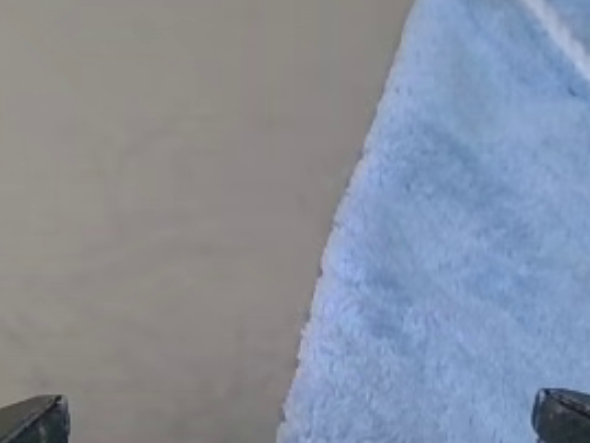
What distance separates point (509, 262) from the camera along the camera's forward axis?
208 mm

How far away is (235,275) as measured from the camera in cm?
19.8

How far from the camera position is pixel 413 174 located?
22.1cm

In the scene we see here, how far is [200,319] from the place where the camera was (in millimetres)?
186

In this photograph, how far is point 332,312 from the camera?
178 millimetres

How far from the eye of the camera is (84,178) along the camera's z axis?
0.21 metres

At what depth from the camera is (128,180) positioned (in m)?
0.21

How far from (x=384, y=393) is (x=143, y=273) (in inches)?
2.51

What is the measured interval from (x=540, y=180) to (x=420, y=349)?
7.9cm

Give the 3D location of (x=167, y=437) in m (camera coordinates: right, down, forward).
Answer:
(-0.024, 0.041, 0.160)

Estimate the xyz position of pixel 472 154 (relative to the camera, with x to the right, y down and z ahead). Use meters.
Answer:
(0.046, -0.017, 0.235)

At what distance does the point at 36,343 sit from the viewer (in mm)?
174

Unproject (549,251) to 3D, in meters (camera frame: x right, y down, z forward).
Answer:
(0.060, 0.008, 0.214)

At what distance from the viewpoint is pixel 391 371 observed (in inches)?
6.58
